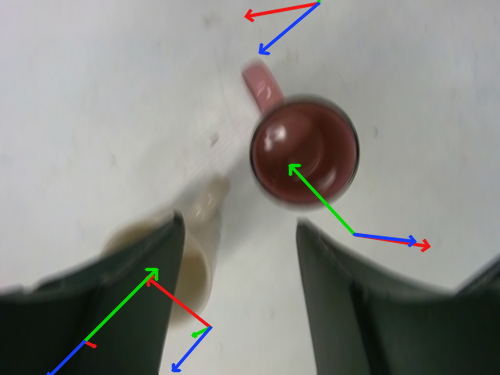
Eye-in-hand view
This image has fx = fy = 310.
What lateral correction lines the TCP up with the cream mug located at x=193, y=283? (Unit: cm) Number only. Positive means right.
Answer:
-4.5
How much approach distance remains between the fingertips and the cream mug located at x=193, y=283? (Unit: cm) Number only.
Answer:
2.8
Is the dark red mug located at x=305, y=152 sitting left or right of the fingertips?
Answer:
right
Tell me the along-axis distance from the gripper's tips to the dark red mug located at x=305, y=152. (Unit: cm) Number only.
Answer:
17.2
